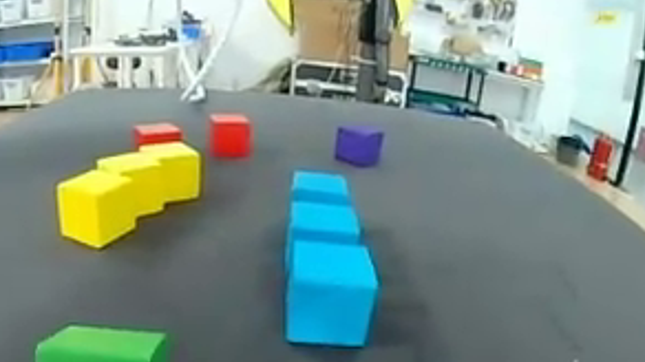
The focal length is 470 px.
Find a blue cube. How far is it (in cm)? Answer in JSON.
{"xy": [330, 305], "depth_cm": 16.8}
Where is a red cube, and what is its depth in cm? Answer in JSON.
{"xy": [226, 124], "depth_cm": 37.6}
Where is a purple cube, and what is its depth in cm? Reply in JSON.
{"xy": [358, 144], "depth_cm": 38.7}
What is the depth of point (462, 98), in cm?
405.9
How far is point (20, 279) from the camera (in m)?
0.198
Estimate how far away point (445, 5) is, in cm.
385.2
